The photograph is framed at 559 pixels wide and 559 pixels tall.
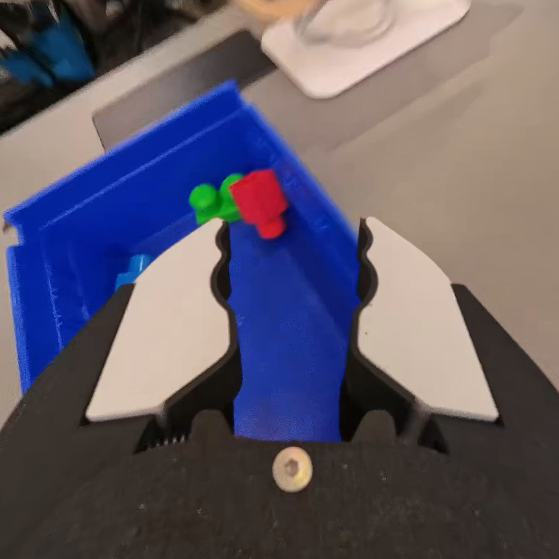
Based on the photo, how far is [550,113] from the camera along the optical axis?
0.279 metres

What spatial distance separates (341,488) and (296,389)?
221 millimetres

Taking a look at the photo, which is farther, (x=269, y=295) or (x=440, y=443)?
(x=269, y=295)

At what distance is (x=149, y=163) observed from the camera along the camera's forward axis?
10.97 inches

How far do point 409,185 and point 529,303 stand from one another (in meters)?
0.139

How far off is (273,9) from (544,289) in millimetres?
306

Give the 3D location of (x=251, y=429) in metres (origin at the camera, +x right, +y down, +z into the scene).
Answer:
(-0.020, 0.113, 0.265)

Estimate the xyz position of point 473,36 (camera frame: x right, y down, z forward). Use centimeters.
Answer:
(22.3, -27.8, 32.9)

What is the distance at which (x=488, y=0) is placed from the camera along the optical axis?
34.0cm

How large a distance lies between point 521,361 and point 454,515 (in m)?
0.039

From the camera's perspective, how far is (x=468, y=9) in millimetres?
342

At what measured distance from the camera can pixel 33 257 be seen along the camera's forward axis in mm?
262

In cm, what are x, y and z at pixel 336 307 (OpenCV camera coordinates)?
(4.9, 2.3, 27.4)

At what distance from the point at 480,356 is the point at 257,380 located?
0.729 feet

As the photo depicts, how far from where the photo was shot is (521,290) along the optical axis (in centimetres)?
24.4

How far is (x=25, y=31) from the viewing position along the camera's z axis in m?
1.431

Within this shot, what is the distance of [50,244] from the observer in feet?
0.932

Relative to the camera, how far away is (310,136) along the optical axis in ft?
1.119

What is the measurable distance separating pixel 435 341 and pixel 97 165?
0.282m
